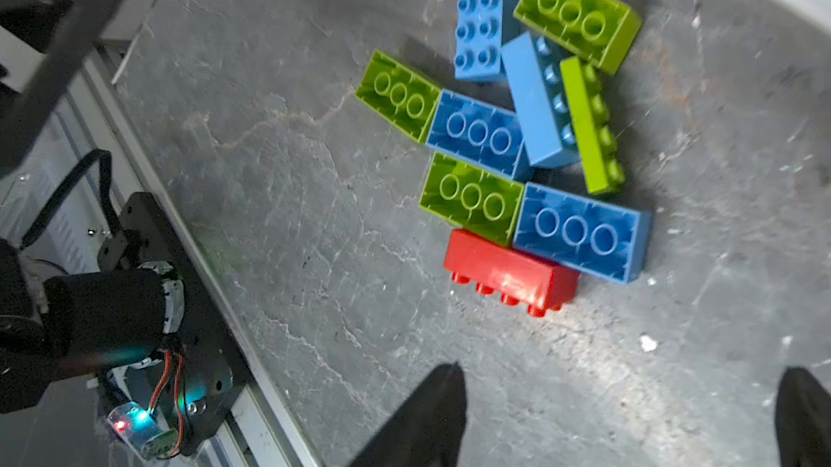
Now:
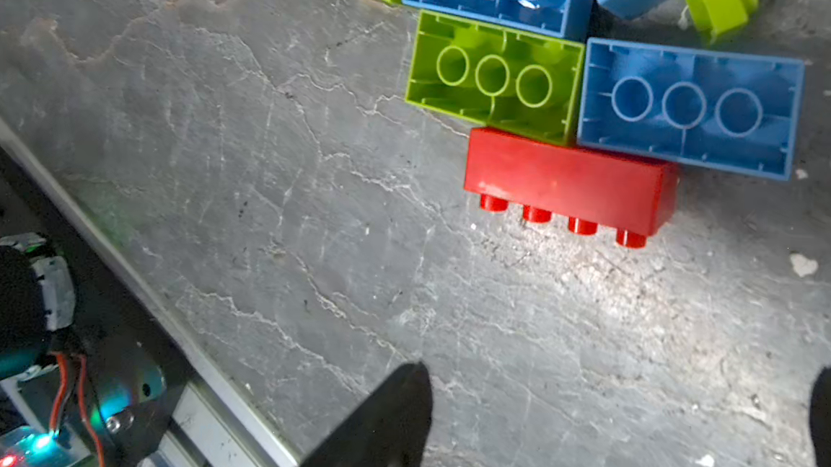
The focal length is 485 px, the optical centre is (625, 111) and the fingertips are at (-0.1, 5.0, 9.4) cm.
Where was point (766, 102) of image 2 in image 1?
[619, 235]
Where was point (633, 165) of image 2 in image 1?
[542, 264]
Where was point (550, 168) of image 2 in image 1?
[496, 260]
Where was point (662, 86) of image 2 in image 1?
[564, 217]
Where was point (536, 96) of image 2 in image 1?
[494, 213]
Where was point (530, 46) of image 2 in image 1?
[495, 181]
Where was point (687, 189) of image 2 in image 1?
[584, 283]
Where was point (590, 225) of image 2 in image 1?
[515, 301]
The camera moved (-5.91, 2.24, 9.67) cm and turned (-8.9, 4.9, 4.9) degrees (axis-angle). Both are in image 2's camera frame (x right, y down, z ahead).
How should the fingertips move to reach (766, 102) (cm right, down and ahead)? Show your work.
Same point in image 1: (619, 235)
Lens distortion: small
With the camera's turn undone = (619, 235) rotated by (8.9, -4.9, -4.9) degrees = (585, 159)
Parallax in x = 585 - 766 = -181 px
Pixels from centre = 585 - 625 = -40 px
Depth = (focal length × move right - pixels from centre × move ahead) / parallax = (485 × (-5.91) - (-40) × 9.67) / (-181) = (-2866.35 - (-386.8)) / (-181) = -2479.55 / (-181) = 13.7 cm
Right of the camera = (x - centre x) × depth / focal length = (766 - 625) × 13.7 / 485 = 4.0 cm
Down from the camera = (y - centre y) × depth / focal length = (102 - 111) × 13.7 / 485 = -0.3 cm
Offset = (right, down, depth) - fingertips = (4.0, -0.3, 13.7) - (-0.1, 5.0, 9.4) = (4.1, -5.3, 4.3) cm
Between the fingers? no
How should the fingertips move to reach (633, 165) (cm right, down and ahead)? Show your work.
Same point in image 1: (542, 264)
Lens distortion: small
With the camera's turn undone = (542, 264) rotated by (8.9, -4.9, -4.9) degrees = (513, 194)
Parallax in x = 513 - 633 = -120 px
Pixels from centre = 513 - 625 = -112 px
Depth = (focal length × move right - pixels from centre × move ahead) / parallax = (485 × (-5.91) - (-112) × 9.67) / (-120) = (-2866.35 - (-1083.04)) / (-120) = -1783.31 / (-120) = 14.9 cm
Right of the camera ≈ 0.3 cm
Down from the camera ≈ 1.5 cm
Offset = (right, down, depth) - fingertips = (0.3, 1.5, 14.9) - (-0.1, 5.0, 9.4) = (0.4, -3.5, 5.5) cm
Between the fingers? no
